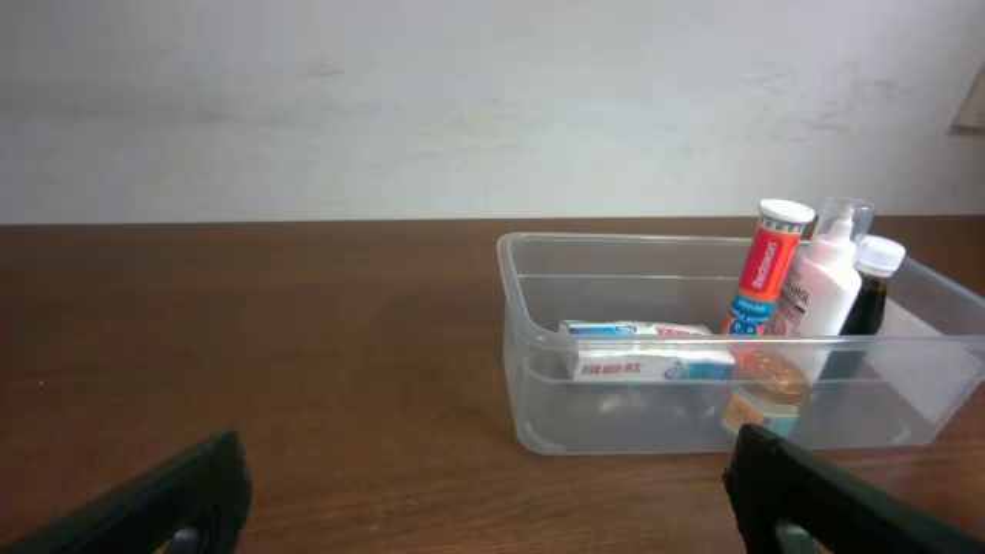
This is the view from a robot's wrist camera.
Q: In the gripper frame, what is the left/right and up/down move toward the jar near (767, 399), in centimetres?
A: 16.7 cm to the right, 12.7 cm down.
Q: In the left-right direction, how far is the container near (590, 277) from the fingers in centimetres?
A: 7.4 cm to the right.
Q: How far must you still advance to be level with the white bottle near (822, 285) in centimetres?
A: 24.0 cm.
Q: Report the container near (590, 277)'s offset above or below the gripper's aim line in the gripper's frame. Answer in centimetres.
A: 9.7 cm down.
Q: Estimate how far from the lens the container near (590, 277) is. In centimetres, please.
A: 38.5 cm.
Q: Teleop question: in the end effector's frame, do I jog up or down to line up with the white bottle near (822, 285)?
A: Down.
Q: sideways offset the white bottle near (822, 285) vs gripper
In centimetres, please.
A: 23.1 cm to the right.
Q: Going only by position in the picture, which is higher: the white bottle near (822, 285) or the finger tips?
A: The white bottle near (822, 285).
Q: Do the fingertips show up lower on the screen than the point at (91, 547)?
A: No.
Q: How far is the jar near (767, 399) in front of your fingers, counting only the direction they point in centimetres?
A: 16.9 cm.
